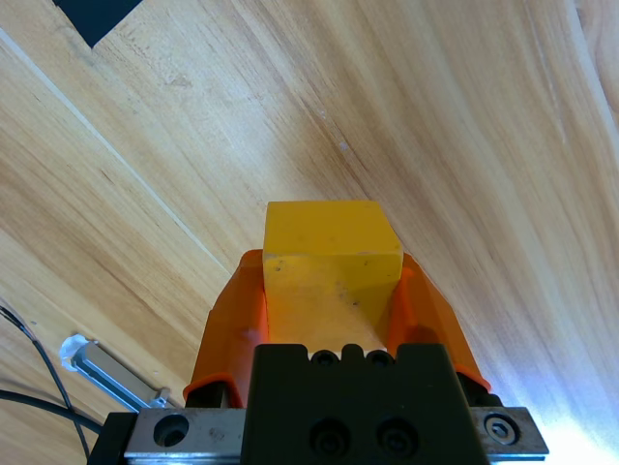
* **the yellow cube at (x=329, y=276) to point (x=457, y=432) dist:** 2 inches
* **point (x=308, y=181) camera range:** 8 inches
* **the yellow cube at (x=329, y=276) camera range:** 5 inches
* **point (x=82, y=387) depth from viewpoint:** 11 inches
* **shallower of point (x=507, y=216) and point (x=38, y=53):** point (x=38, y=53)
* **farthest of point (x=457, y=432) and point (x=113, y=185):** point (x=113, y=185)
